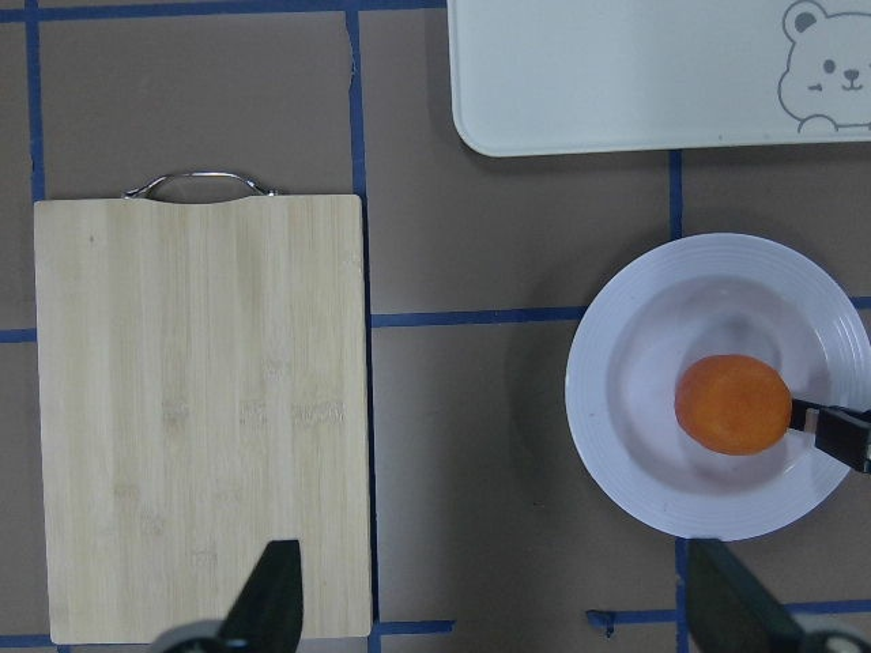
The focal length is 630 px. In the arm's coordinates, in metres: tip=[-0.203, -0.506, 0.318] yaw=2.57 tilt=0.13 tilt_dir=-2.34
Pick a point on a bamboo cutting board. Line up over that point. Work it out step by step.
Bamboo cutting board: pixel (204, 332)
Spot straight below the gripper: (448, 409)
Offset right in the picture ≈ -0.182 m
Offset up in the picture ≈ 0.063 m
Picture right, in the arm's axes = (cos(yaw), sin(yaw)) = (cos(2.57), sin(2.57)) = (-0.841, 0.541)
Picture up, in the arm's axes = (-sin(yaw), cos(yaw)) = (-0.541, -0.841)
Move = offset right · picture right + offset up · picture up = -0.182 · (-0.841, 0.541) + 0.063 · (-0.541, -0.841) = (0.119, -0.151) m
New position = tip + move = (-0.203, -0.506) + (0.119, -0.151) = (-0.084, -0.657) m
Length of the move = √(0.119² + (-0.151)²) = 0.192 m
Lined up before the move (within 0.02 m)? 0.192 ≥ 0.02, so no
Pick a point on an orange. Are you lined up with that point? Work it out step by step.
Orange: pixel (732, 400)
Spot straight below the gripper: (448, 409)
Offset right in the picture ≈ 0.186 m
Offset up in the picture ≈ 0.010 m
Picture right, in the arm's axes = (cos(yaw), sin(yaw)) = (cos(2.57), sin(2.57)) = (-0.841, 0.541)
Picture up, in the arm's axes = (-sin(yaw), cos(yaw)) = (-0.541, -0.841)
Move = offset right · picture right + offset up · picture up = 0.186 · (-0.841, 0.541) + 0.010 · (-0.541, -0.841) = (-0.162, 0.092) m
New position = tip + move = (-0.203, -0.506) + (-0.162, 0.092) = (-0.365, -0.414) m
Length of the move = √((-0.162)² + 0.092²) = 0.186 m
Lined up (within 0.02 m)? 0.186 ≥ 0.02, so no
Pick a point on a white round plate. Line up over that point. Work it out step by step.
White round plate: pixel (715, 293)
Spot straight below the gripper: (448, 409)
Offset right in the picture ≈ 0.200 m
Offset up in the picture ≈ 0.085 m
Picture right, in the arm's axes = (cos(yaw), sin(yaw)) = (cos(2.57), sin(2.57)) = (-0.841, 0.541)
Picture up, in the arm's axes = (-sin(yaw), cos(yaw)) = (-0.541, -0.841)
Move = offset right · picture right + offset up · picture up = 0.200 · (-0.841, 0.541) + 0.085 · (-0.541, -0.841) = (-0.214, 0.037) m
New position = tip + move = (-0.203, -0.506) + (-0.214, 0.037) = (-0.417, -0.469) m
Length of the move = √((-0.214)² + 0.037²) = 0.217 m
Lined up before the move (within 0.02 m)? 0.217 ≥ 0.02, so no
